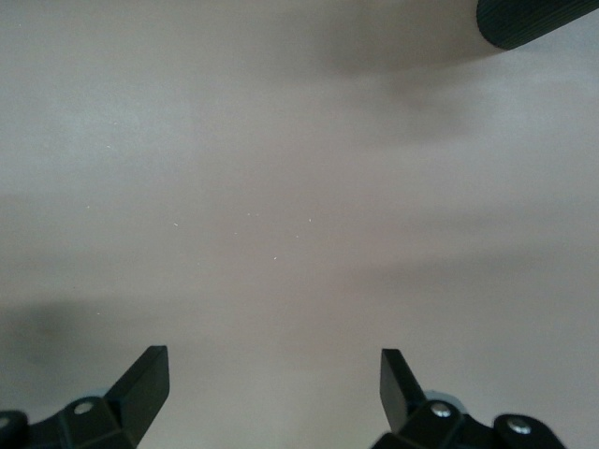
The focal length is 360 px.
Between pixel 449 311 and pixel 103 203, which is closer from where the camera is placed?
pixel 103 203

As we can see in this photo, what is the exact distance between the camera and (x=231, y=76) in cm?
49.9

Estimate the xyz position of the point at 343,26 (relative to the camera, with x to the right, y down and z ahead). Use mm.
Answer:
(57, -271, 488)

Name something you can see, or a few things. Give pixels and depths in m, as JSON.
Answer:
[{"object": "table", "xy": [273, 367], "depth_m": 0.592}]

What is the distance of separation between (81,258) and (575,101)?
0.764 metres

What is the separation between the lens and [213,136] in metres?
0.516

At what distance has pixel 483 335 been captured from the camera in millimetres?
584

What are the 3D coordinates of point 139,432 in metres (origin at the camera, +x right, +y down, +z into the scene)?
(-0.055, 0.070, 0.122)

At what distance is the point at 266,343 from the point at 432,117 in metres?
0.428

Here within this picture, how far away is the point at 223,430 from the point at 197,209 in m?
0.387

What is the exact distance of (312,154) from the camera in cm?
52.2

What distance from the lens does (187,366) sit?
591 mm

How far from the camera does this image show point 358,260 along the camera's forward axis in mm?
555

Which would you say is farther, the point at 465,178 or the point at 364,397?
the point at 364,397

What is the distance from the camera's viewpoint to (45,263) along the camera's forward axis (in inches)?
21.70

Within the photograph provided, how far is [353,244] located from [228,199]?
0.198m

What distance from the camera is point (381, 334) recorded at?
1.909 feet
